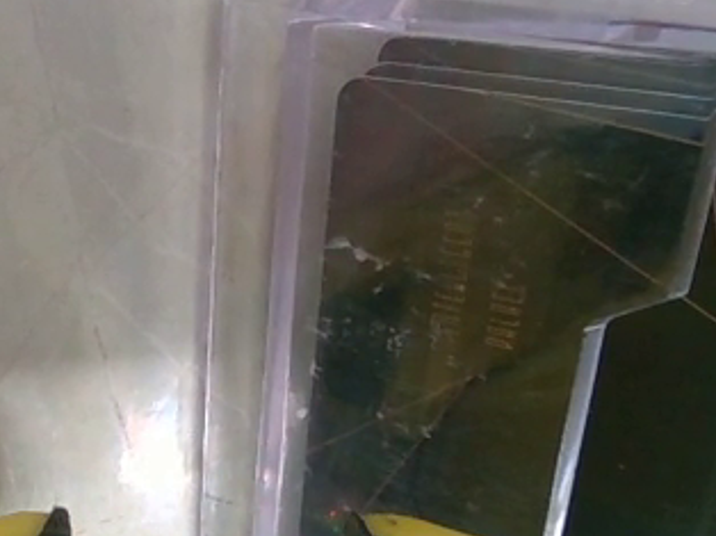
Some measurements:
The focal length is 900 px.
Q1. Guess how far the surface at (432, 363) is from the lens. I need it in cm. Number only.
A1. 9.6

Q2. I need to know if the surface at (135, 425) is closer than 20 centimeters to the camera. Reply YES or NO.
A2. YES

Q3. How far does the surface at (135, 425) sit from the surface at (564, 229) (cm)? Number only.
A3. 5.4

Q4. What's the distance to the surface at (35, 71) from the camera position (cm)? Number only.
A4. 8.1

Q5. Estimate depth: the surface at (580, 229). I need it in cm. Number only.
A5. 8.5

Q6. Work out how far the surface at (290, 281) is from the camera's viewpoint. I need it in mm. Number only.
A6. 109

